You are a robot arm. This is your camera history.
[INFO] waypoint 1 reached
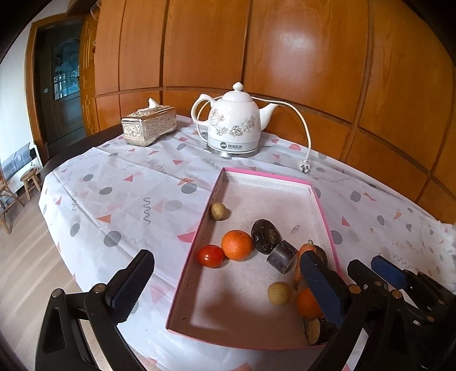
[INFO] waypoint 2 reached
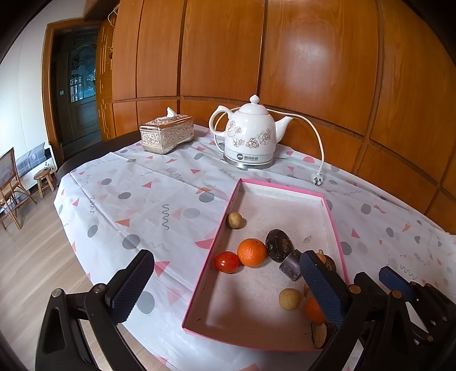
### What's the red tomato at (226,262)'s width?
I'd say 29 mm.

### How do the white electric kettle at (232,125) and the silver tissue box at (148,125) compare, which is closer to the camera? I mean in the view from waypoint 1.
The white electric kettle is in front.

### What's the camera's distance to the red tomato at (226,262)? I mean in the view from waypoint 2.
It's about 201 mm away.

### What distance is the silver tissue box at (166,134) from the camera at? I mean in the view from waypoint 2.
The depth is 493 mm.

